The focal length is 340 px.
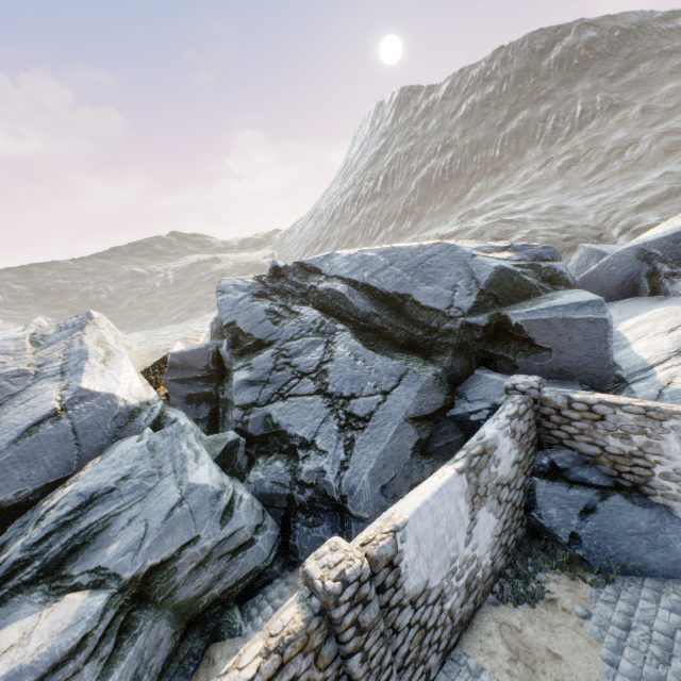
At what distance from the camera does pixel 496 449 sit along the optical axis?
22.2 feet

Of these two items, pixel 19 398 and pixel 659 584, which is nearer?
pixel 659 584

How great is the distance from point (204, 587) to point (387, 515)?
15.5 ft

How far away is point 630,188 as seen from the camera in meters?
33.9

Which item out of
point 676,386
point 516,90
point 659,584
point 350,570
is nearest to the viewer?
point 350,570

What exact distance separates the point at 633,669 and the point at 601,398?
4324mm

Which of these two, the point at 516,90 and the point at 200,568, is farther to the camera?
the point at 516,90

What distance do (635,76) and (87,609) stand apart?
89485mm

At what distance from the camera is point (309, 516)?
8.39 metres

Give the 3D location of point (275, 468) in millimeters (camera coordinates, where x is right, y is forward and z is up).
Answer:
(-1727, 8984, -3383)

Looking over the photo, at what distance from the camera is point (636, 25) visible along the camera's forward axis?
61.8 meters

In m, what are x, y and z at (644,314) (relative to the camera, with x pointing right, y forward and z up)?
(10.03, 11.24, 0.86)

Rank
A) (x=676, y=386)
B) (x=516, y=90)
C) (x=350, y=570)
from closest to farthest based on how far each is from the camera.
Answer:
1. (x=350, y=570)
2. (x=676, y=386)
3. (x=516, y=90)

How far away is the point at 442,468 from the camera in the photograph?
242 inches

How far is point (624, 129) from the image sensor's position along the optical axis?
49.3 metres

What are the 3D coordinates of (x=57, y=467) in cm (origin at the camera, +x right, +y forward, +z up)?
(-786, 948, -354)

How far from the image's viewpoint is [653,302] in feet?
39.3

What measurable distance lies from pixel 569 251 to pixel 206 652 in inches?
1187

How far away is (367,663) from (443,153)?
85.7 metres

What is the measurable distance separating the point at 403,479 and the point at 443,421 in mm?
2175

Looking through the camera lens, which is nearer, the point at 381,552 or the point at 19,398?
the point at 381,552

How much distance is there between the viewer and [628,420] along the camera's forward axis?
21.9 feet

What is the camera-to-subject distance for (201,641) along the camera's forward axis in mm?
6996
